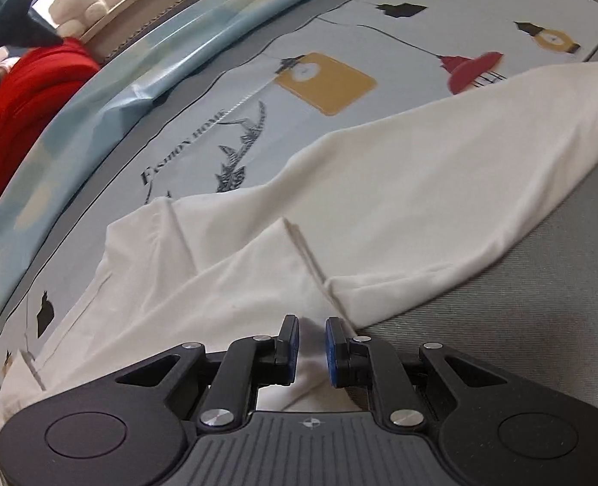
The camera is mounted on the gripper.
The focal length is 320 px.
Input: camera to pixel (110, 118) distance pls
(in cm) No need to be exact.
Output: It's roughly 41 cm from the lens.
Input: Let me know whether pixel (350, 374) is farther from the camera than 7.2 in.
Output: No.
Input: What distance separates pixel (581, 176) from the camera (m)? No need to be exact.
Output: Approximately 0.15 m.
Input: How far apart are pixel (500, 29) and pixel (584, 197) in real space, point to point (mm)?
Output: Roughly 223 mm.
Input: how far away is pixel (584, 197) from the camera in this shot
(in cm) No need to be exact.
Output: Approximately 15 cm.
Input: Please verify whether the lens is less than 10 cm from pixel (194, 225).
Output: No.
